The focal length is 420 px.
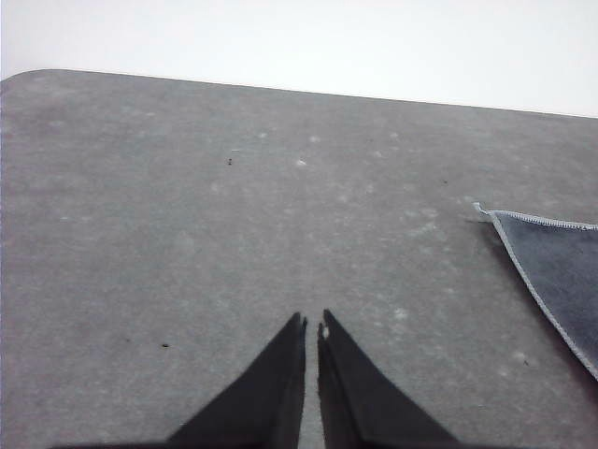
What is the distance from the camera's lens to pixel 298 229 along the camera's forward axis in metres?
0.367

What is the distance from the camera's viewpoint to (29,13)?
633 mm

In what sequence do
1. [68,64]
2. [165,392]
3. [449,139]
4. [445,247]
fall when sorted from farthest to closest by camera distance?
[68,64]
[449,139]
[445,247]
[165,392]

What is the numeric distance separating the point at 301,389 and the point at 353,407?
30 mm

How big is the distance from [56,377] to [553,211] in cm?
45.1

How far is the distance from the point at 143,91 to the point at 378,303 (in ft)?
1.671

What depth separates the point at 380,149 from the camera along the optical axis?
536 millimetres

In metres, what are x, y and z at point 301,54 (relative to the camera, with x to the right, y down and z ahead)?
(-0.015, -0.268, 0.676)

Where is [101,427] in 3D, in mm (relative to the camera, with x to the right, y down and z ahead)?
(-102, 98, 207)

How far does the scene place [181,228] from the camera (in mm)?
350

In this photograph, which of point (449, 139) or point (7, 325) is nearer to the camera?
point (7, 325)

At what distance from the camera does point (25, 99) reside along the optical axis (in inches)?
21.76

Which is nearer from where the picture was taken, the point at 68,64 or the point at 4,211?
the point at 4,211

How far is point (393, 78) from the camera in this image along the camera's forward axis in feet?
2.297

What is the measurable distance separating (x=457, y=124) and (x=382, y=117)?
114 millimetres

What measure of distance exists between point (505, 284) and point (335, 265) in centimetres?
13.3

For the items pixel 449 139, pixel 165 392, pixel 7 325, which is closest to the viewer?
pixel 165 392

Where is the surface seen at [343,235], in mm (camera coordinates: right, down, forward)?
(28, 10, 367)

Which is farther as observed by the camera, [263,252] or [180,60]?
[180,60]

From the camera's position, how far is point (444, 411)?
23.3cm

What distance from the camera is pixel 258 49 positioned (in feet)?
2.198

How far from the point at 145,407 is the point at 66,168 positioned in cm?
28.7

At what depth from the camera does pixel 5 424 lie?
202mm
